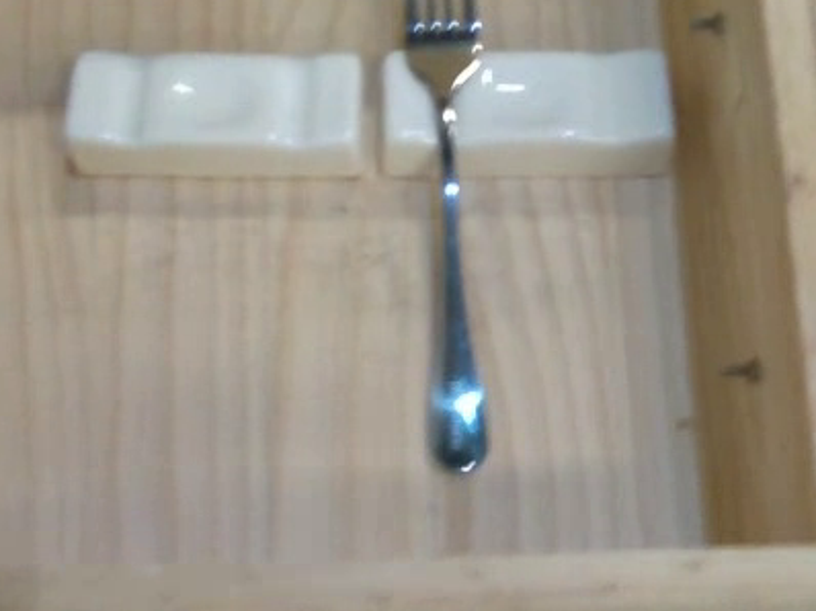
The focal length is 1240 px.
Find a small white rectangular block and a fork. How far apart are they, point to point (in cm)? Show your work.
Small white rectangular block: pixel (193, 115), depth ~ 44.2 cm
Fork: pixel (443, 25), depth ~ 44.6 cm
Gap in the image plane ~ 9.5 cm
Depth gap = 44.6 - 44.2 = 0.4 cm
Total distance = sqrt(gap in the image plane**2 + depth gap**2) = sqrt(9.5**2 + 0.4**2) = 9.5 cm
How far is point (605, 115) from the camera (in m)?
0.441
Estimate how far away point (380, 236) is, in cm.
45.0
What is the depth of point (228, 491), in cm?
42.5
